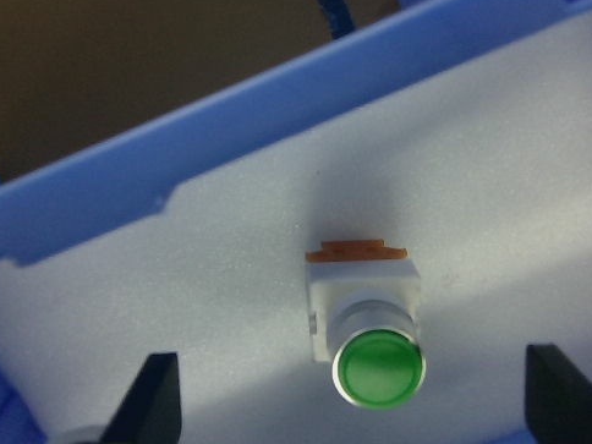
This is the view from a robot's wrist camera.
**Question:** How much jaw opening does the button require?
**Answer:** about 27mm

